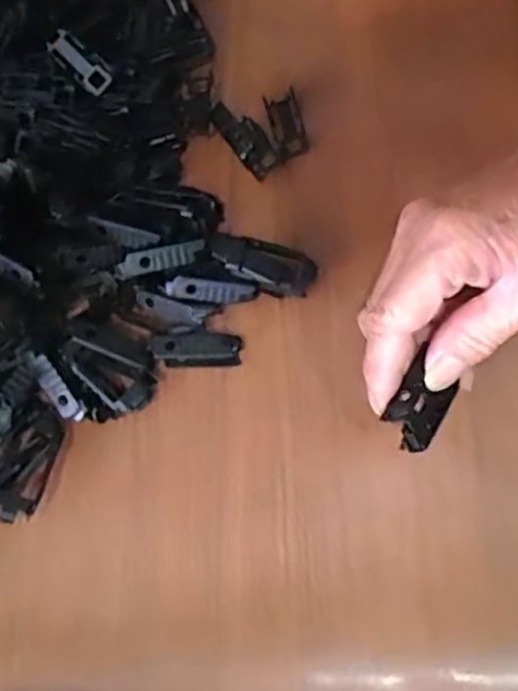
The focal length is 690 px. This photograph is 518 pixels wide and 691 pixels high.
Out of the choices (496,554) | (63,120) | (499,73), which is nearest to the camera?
(496,554)

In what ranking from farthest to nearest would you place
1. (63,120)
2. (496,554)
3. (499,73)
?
(499,73) → (63,120) → (496,554)

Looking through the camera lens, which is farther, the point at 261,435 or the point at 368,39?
the point at 368,39

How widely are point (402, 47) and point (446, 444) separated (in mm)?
284

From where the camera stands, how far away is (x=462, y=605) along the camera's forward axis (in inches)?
11.76

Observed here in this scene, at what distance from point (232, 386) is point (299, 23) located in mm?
251

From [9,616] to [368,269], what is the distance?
245 mm

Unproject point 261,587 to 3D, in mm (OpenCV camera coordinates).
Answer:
(1, 104, 317)

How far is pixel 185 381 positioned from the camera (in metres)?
0.368

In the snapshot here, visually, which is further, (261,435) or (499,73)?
(499,73)

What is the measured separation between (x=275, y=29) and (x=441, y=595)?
0.343 m

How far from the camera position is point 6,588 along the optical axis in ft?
1.168

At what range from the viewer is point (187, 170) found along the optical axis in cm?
40.7

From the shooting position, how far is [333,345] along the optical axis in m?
0.362

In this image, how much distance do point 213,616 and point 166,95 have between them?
0.272 metres

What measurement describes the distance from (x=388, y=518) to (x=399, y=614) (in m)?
0.037

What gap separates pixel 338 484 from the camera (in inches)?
12.79

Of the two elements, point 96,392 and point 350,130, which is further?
point 350,130

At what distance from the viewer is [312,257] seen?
1.215ft

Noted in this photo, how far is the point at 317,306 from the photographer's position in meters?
0.368

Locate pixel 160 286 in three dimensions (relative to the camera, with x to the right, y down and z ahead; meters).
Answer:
(-0.051, -0.031, 0.358)

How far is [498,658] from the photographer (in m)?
0.302

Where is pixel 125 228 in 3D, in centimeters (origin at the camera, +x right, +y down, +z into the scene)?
(-6.7, -5.9, 34.5)
